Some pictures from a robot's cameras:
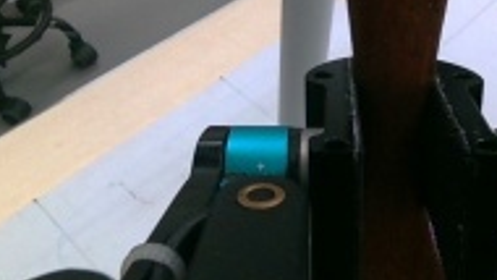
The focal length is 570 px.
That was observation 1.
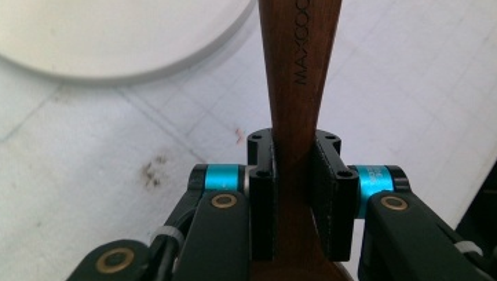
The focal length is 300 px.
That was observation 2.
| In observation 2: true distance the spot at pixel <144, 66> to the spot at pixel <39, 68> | 57 mm |
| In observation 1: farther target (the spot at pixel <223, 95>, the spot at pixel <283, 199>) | the spot at pixel <223, 95> |
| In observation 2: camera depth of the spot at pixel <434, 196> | 186 mm |
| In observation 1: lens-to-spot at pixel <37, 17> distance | 1372 mm |
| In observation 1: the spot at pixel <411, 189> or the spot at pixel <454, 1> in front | the spot at pixel <411, 189> |
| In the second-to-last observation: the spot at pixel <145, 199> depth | 493 mm |
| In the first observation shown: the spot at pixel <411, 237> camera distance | 107 mm |
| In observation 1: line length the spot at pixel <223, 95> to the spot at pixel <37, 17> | 962 mm |
